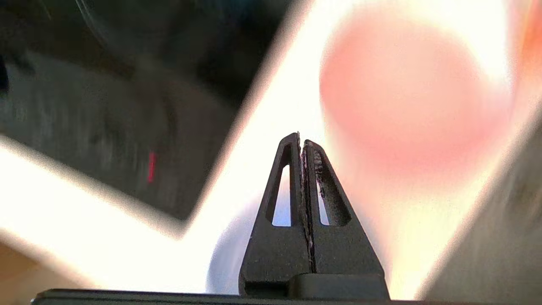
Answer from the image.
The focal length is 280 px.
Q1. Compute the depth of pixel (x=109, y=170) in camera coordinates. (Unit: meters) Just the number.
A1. 0.338

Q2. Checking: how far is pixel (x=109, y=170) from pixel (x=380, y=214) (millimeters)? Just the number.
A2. 331

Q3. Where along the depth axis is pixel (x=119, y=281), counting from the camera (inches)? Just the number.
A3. 13.5

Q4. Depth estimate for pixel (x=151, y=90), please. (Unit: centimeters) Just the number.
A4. 32.7

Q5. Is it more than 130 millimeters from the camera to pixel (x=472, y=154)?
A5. yes

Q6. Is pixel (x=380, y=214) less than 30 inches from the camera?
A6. yes

